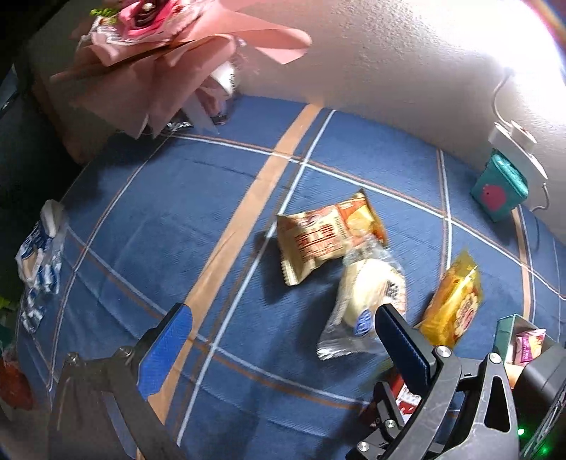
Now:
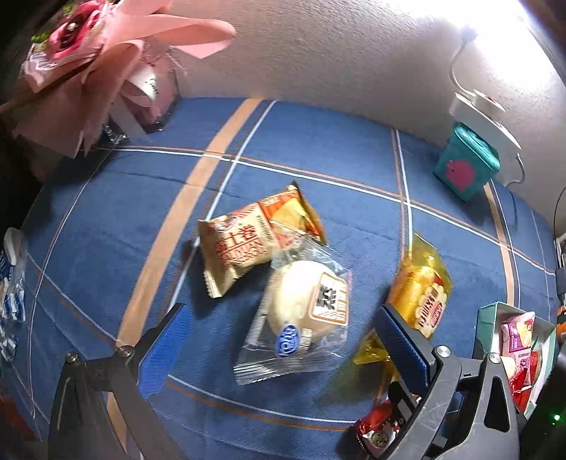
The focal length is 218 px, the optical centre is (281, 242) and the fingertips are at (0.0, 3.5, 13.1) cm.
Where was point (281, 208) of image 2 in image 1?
[354, 212]
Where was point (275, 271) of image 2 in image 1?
[346, 266]
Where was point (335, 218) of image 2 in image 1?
[390, 226]
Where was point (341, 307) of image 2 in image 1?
[402, 299]
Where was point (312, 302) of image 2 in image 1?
[382, 293]
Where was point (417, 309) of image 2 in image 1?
[458, 310]
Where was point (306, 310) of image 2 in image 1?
[377, 298]
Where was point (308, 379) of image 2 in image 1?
[364, 361]
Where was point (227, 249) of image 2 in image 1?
[309, 243]
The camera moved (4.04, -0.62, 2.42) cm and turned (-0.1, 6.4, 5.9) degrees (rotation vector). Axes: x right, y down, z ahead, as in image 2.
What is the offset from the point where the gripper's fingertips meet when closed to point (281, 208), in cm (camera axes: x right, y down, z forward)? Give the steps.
In image 1: (354, 212)
Lens distortion: too large to triangulate
Depth ≈ 16.3 cm
Right of the camera = (x − centre x) × depth ÷ focal length = (281 − 281) × 16.3 ÷ 218 = 0.0 cm
Down from the camera = (y − centre y) × depth ÷ focal length = (208 − 242) × 16.3 ÷ 218 = -2.5 cm
Offset = (right, down, depth) − fingertips = (0.0, -2.5, 16.3) − (0.0, 3.5, 13.1) = (0.0, -6.0, 3.2) cm
Between the fingers? no
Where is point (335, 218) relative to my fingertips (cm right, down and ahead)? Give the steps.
In image 1: (390, 226)
Lens distortion: too large to triangulate
Depth ≈ 20.1 cm
Right of the camera = (x − centre x) × depth ÷ focal length = (335 − 281) × 20.1 ÷ 218 = 5.0 cm
Down from the camera = (y − centre y) × depth ÷ focal length = (218 − 242) × 20.1 ÷ 218 = -2.2 cm
Offset = (right, down, depth) − fingertips = (5.0, -2.2, 20.1) − (0.0, 3.5, 13.1) = (5.0, -5.7, 7.0) cm
Between the fingers? no
